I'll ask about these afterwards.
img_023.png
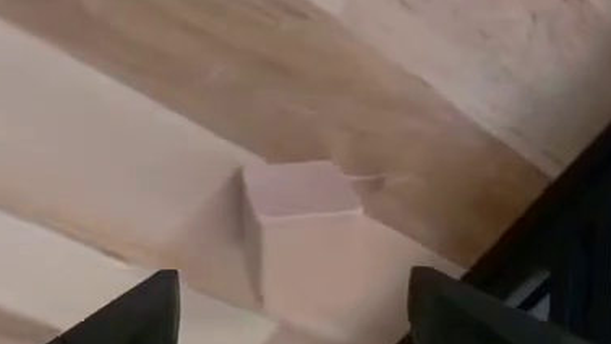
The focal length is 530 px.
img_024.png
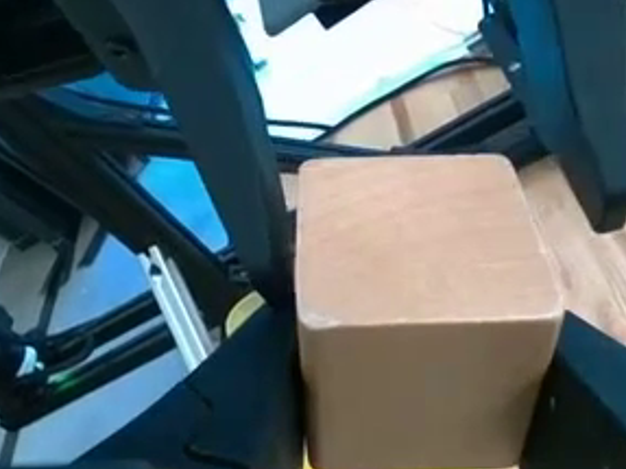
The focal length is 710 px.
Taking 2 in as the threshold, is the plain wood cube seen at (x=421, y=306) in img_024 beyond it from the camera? yes
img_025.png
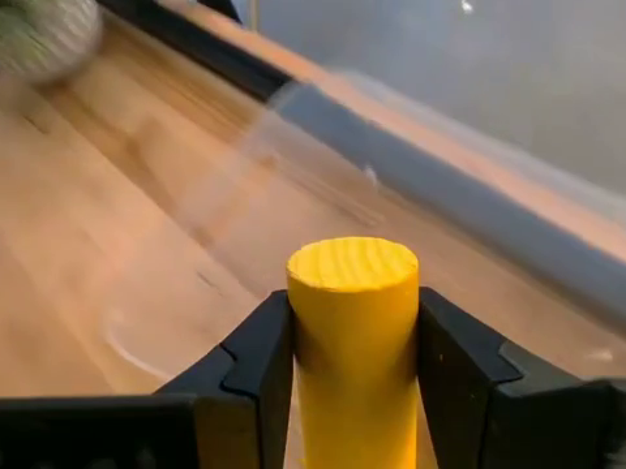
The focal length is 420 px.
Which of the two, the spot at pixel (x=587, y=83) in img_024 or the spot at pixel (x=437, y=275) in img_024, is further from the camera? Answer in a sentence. Of the spot at pixel (x=587, y=83) in img_024 and the spot at pixel (x=437, y=275) in img_024, the one sitting further away is the spot at pixel (x=587, y=83) in img_024.
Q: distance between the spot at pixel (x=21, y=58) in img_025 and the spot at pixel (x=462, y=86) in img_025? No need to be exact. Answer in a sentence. The spot at pixel (x=21, y=58) in img_025 and the spot at pixel (x=462, y=86) in img_025 are 48 in apart.
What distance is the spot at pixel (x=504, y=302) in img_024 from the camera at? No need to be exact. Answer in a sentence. The spot at pixel (x=504, y=302) in img_024 appears at a camera distance of 3 in.
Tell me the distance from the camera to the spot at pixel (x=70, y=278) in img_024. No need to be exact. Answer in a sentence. From the lens, the spot at pixel (x=70, y=278) in img_024 is about 118 in away.
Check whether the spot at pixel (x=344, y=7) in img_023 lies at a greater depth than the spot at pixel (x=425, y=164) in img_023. no
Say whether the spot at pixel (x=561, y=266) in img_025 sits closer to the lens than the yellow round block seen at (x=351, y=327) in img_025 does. no
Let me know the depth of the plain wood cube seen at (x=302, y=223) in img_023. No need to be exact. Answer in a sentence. The distance between the lens and the plain wood cube seen at (x=302, y=223) in img_023 is 6 in.
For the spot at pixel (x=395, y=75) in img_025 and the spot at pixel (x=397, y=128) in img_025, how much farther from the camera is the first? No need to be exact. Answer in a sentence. The depth offset of the spot at pixel (x=395, y=75) in img_025 relative to the spot at pixel (x=397, y=128) in img_025 is 44 in.
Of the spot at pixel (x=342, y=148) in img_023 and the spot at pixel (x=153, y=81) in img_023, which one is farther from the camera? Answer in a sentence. Given the spot at pixel (x=153, y=81) in img_023 and the spot at pixel (x=342, y=148) in img_023, the farther one from the lens is the spot at pixel (x=342, y=148) in img_023.
